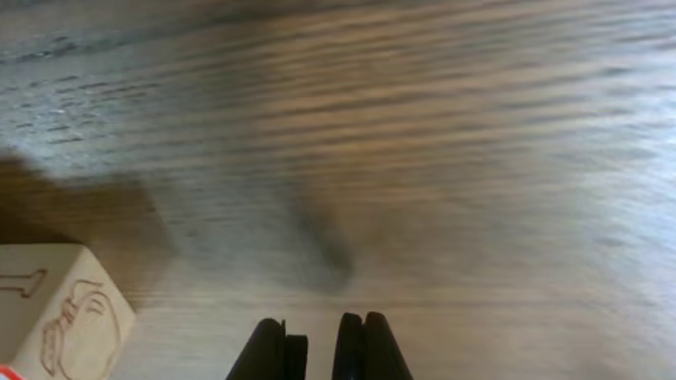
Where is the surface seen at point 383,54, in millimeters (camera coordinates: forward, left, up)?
(68, -6, 19)

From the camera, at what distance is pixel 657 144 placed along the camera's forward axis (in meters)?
0.074

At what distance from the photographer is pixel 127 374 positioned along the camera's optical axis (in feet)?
0.491

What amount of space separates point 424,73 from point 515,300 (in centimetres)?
5.7

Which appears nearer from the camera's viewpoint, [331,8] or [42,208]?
[331,8]

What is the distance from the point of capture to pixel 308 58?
6.9 cm

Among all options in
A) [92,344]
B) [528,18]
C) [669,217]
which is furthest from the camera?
[92,344]

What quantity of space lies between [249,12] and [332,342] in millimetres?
86

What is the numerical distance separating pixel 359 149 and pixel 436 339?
0.059 metres

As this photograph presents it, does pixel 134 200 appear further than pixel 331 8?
Yes

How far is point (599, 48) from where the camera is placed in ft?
0.213

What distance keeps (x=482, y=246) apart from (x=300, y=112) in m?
0.044

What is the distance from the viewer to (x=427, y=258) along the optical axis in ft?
0.316

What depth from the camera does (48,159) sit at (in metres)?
0.088

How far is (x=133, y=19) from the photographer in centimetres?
6.7

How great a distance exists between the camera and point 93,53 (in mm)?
71

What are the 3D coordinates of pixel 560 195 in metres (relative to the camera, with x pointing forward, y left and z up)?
(0.082, -0.037, -0.001)

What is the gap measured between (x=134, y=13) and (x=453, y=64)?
0.047m

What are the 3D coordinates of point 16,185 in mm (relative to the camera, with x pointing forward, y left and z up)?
(94, 68, 1)

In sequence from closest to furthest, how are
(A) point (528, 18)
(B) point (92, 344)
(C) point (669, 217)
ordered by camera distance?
1. (A) point (528, 18)
2. (C) point (669, 217)
3. (B) point (92, 344)

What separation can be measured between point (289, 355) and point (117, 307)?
54 millimetres

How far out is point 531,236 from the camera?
8.9 centimetres

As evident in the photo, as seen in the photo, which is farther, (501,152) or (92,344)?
(92,344)
